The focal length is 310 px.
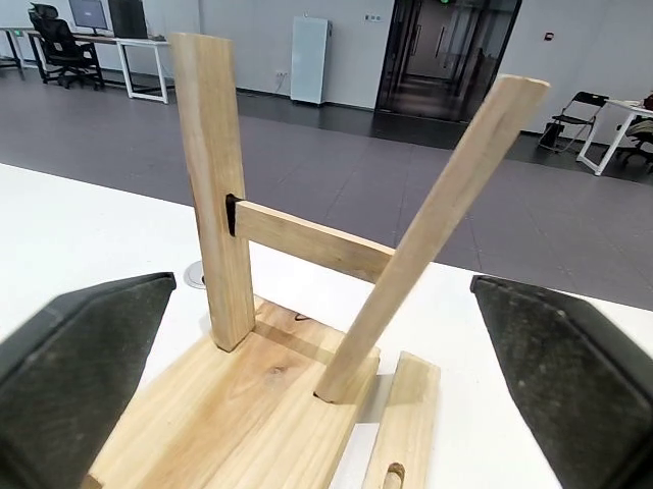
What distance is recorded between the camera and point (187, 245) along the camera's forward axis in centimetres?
39.9

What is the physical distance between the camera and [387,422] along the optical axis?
21.1 cm

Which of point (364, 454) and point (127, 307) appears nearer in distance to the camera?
point (127, 307)

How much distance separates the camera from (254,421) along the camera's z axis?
20.0 centimetres

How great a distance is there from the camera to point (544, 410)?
65 mm

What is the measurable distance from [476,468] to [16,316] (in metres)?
0.41

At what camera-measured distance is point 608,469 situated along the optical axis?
0.05 metres

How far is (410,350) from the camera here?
29.4cm

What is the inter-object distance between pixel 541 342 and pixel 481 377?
9.70 inches

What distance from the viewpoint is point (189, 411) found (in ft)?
0.66

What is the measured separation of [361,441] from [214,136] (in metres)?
0.23

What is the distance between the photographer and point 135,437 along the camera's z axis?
0.18 meters

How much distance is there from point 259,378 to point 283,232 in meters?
0.11

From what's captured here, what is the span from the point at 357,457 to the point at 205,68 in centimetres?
26.2

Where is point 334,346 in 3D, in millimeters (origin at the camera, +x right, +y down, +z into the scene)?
(7, 70, 255)

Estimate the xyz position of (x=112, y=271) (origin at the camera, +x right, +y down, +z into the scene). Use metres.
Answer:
(-0.235, 0.011, 0.344)

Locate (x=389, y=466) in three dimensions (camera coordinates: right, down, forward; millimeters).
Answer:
(39, 126, 191)

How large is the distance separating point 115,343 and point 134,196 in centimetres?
50.8

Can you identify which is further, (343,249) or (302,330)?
(302,330)

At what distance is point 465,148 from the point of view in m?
0.13

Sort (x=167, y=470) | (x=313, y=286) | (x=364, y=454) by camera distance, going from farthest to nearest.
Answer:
(x=313, y=286)
(x=364, y=454)
(x=167, y=470)

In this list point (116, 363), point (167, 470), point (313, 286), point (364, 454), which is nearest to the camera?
point (116, 363)

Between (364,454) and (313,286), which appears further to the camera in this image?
(313,286)
